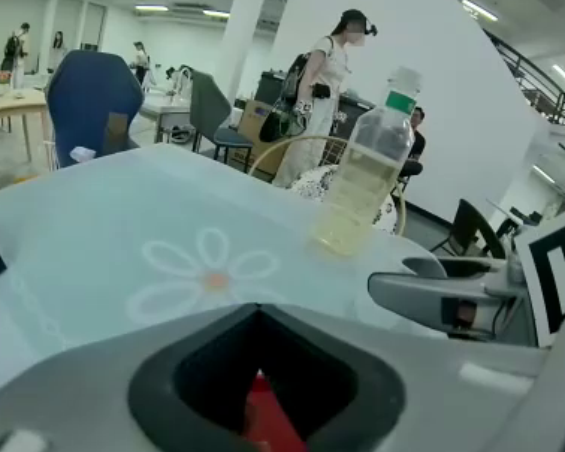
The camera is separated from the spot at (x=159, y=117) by 140.2 centimetres.
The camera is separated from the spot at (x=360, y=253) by 33.1 centimetres.
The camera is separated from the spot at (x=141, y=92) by 78.6 centimetres.
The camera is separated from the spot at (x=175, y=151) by 40.2 centimetres.
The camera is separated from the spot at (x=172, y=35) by 320.6 centimetres.
